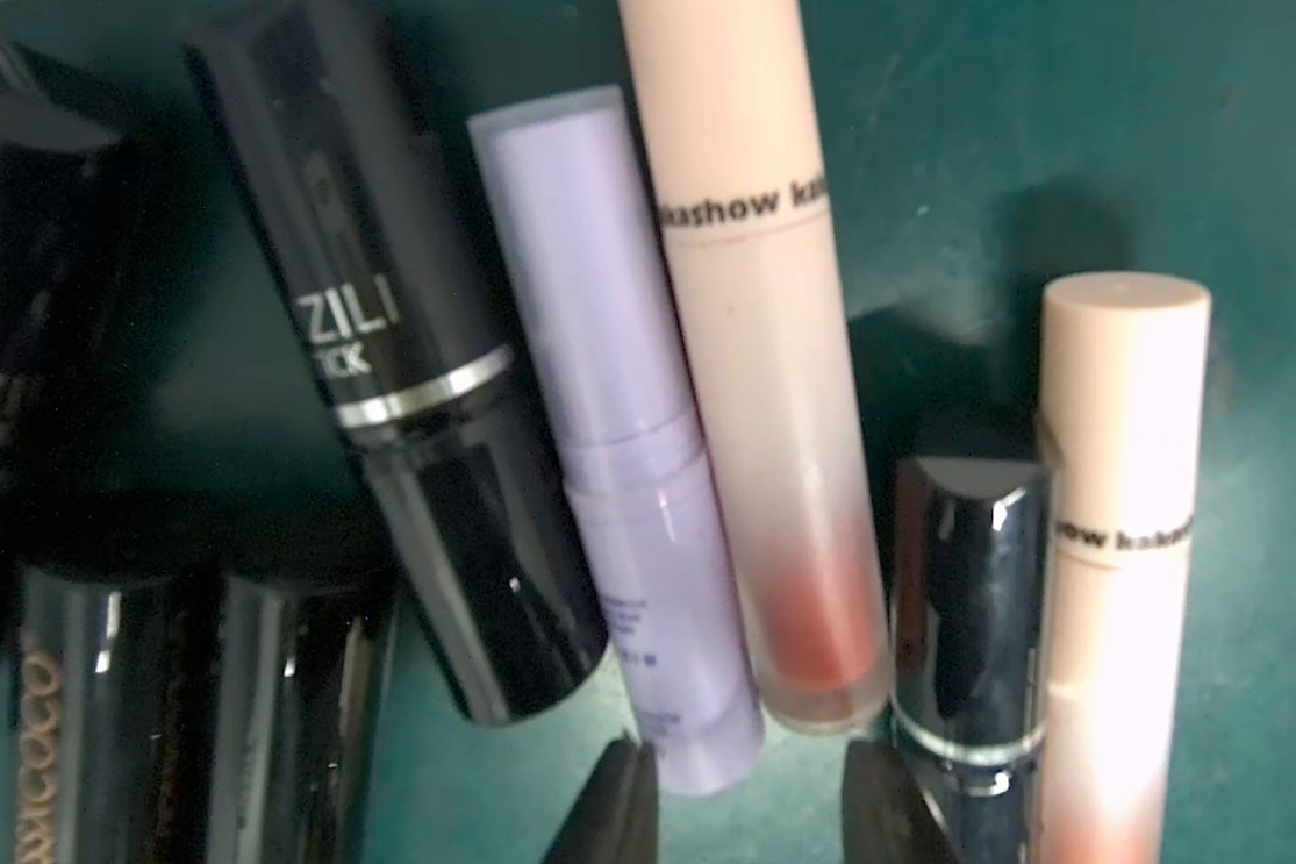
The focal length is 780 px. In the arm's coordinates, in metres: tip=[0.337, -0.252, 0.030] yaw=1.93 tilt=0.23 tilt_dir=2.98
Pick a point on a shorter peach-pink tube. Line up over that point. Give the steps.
Shorter peach-pink tube: pixel (1117, 611)
Going straight down, the gripper lands at: (749, 756)
Error right in the picture ≈ 0.047 m
Error up in the picture ≈ 0.017 m
Picture right, in the arm's axes = (cos(yaw), sin(yaw)) = (cos(1.93), sin(1.93)) = (-0.352, 0.936)
Picture up, in the arm's axes = (-sin(yaw), cos(yaw)) = (-0.936, -0.352)
Move = error right × picture right + error up × picture up = 0.047 × (-0.352, 0.936) + 0.017 × (-0.936, -0.352) = (-0.032, 0.038) m
Target = tip + move = (0.337, -0.252) + (-0.032, 0.038) = (0.305, -0.214) m
Length of the move = √((-0.032)² + 0.038²) = 0.050 m
Lined up to begin with (within 0.02 m)? 0.050 ≥ 0.02, so no
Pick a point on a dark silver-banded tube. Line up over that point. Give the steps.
Dark silver-banded tube: pixel (966, 611)
Going straight down, the gripper lands at: (749, 756)
Error right in the picture ≈ 0.026 m
Error up in the picture ≈ 0.020 m
Picture right, in the arm's axes = (cos(yaw), sin(yaw)) = (cos(1.93), sin(1.93)) = (-0.352, 0.936)
Picture up, in the arm's axes = (-sin(yaw), cos(yaw)) = (-0.936, -0.352)
Move = error right × picture right + error up × picture up = 0.026 × (-0.352, 0.936) + 0.020 × (-0.936, -0.352) = (-0.028, 0.017) m
Target = tip + move = (0.337, -0.252) + (-0.028, 0.017) = (0.309, -0.235) m
Length of the move = √((-0.028)² + 0.017²) = 0.033 m
Lined up to begin with (within 0.02 m)? 0.033 ≥ 0.02, so no
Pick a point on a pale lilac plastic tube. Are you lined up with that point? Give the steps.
Pale lilac plastic tube: pixel (617, 442)
Going straight down, the gripper lands at: (749, 756)
Error right in the picture ≈ -0.015 m
Error up in the picture ≈ 0.041 m
Picture right, in the arm's axes = (cos(yaw), sin(yaw)) = (cos(1.93), sin(1.93)) = (-0.352, 0.936)
Picture up, in the arm's axes = (-sin(yaw), cos(yaw)) = (-0.936, -0.352)
Move = error right × picture right + error up × picture up = -0.015 × (-0.352, 0.936) + 0.041 × (-0.936, -0.352) = (-0.033, -0.028) m
Target = tip + move = (0.337, -0.252) + (-0.033, -0.028) = (0.304, -0.280) m
Length of the move = √((-0.033)² + (-0.028)²) = 0.043 m
Lined up (within 0.02 m)? 0.043 ≥ 0.02, so no
